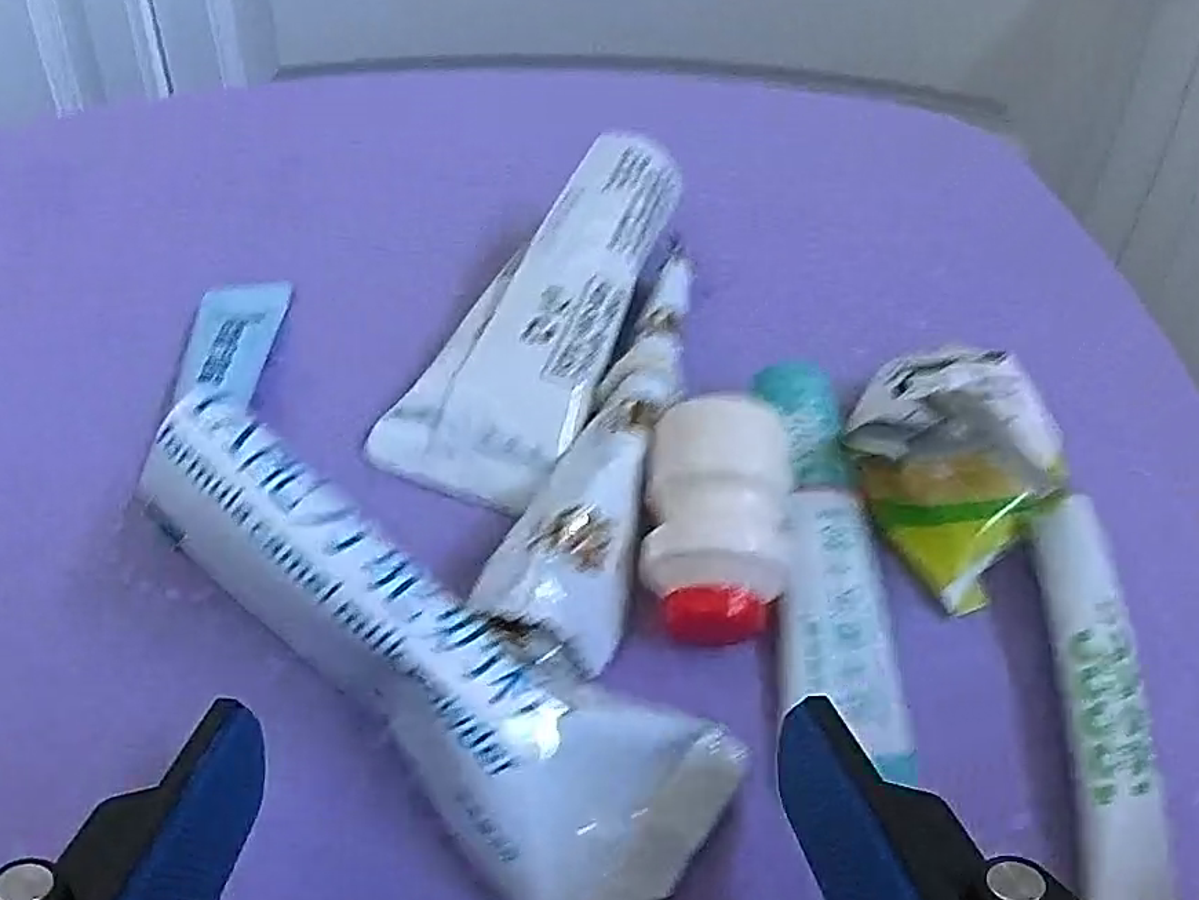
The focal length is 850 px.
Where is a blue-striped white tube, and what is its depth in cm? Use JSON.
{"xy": [412, 655], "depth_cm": 10.9}
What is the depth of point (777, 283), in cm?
21.1
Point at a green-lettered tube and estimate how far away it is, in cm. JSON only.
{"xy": [1101, 696], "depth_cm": 11.9}
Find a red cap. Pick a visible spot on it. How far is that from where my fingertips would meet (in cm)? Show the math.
Where the fingertips would meet: at (523, 719), depth ≈ 13.1 cm
Red cap: at (714, 615), depth ≈ 13.4 cm
Forward = object depth - fingertip depth = 13.4 - 13.1 = 0.3 cm
Right of the fingertips ≈ 3.1 cm
Down from the fingertips ≈ -1.6 cm
Straight-line distance = √(forward² + right² + down²) = √(0.3² + 3.1² + (-1.6)²) = 3.5 cm
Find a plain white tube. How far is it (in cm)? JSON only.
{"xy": [550, 352], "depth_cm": 16.9}
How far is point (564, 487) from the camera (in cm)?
14.7
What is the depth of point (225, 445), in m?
0.117
